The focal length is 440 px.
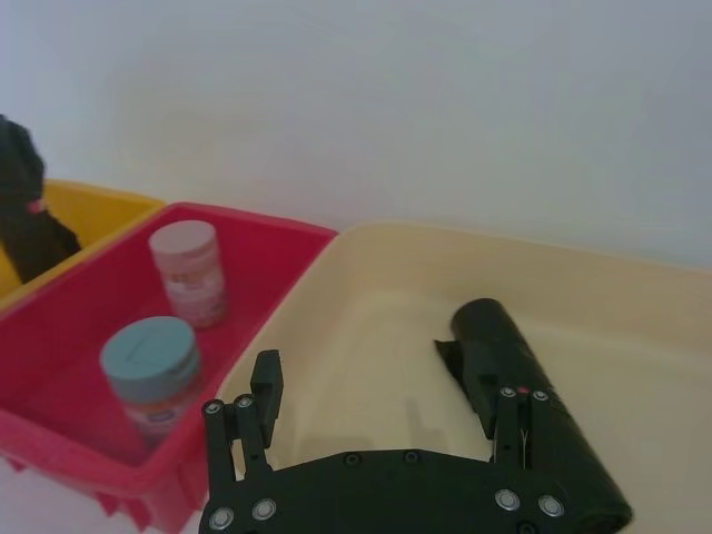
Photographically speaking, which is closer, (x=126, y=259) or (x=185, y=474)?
(x=185, y=474)

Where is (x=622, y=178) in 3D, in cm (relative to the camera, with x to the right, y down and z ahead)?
(21.4, -7.2, 35.1)

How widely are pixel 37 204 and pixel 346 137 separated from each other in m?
0.28

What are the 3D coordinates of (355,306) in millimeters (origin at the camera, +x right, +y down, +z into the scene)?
(-2, 35, 390)

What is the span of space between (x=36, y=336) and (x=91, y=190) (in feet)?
0.64

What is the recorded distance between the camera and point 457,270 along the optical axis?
37.7cm

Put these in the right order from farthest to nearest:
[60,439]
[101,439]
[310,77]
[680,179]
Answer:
[310,77], [680,179], [101,439], [60,439]

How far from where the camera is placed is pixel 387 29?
353mm

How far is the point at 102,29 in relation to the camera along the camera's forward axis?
0.45 m

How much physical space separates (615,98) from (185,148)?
42.7 centimetres

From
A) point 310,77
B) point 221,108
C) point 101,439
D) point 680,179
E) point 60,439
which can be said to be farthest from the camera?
point 221,108

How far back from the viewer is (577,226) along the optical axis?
1.273 ft

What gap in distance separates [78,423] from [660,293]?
1.432 feet

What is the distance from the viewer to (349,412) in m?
0.31

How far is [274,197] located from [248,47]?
0.15 metres

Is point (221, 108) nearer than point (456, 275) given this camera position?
No

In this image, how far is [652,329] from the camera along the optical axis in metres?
0.35

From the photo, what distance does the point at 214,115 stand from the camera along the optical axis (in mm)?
462

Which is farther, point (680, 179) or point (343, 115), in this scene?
point (343, 115)

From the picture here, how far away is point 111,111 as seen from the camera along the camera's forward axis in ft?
1.66

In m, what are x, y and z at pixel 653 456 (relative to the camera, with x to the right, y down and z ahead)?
(0.195, 0.125, 0.285)

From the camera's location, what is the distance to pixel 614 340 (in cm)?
35.8

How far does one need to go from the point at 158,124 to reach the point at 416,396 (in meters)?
0.41
